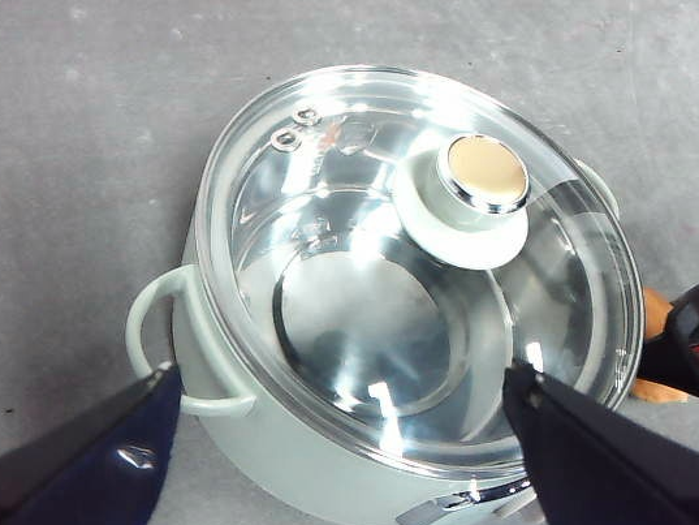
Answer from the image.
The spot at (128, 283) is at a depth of 39.9 centimeters.
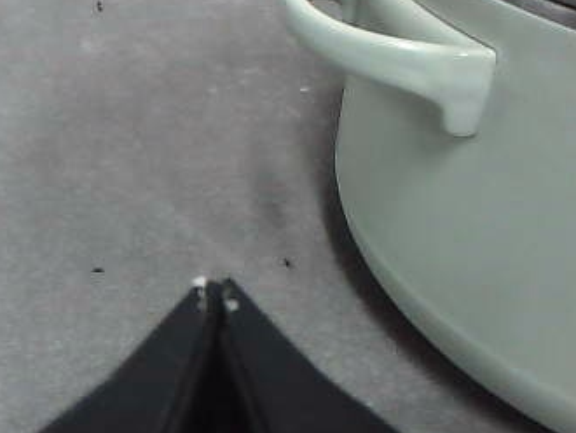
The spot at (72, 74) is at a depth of 41.9 centimeters.
